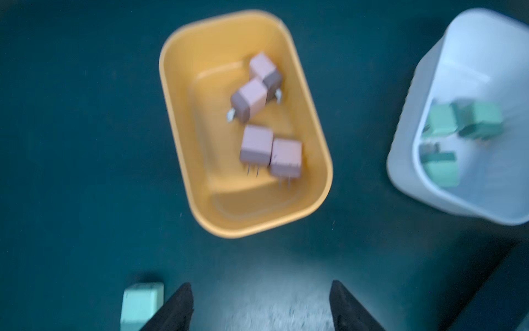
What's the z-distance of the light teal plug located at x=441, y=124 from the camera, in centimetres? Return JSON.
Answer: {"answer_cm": 26.0}
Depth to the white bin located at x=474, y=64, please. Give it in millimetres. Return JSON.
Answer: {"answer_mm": 286}
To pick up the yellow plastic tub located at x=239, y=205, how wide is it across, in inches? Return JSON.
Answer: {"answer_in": 6.4}
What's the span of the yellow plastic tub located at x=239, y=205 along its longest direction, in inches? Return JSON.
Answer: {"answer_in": 9.7}
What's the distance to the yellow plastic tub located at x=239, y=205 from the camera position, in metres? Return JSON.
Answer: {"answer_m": 0.261}
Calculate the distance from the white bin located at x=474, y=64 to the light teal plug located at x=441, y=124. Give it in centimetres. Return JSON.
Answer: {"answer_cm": 12.3}
